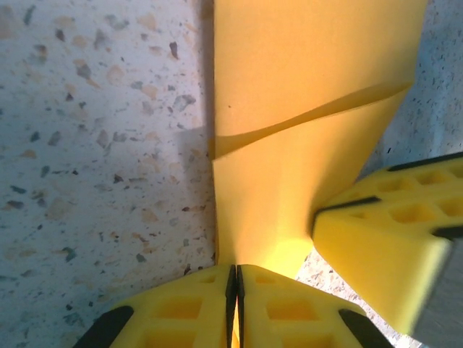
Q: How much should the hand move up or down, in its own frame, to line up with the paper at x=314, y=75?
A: Up: 0.060 m.
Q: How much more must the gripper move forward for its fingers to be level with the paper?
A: 0.027 m.
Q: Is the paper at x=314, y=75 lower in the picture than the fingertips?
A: No.
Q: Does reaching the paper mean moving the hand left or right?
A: Right.
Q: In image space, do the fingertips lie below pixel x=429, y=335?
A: No.
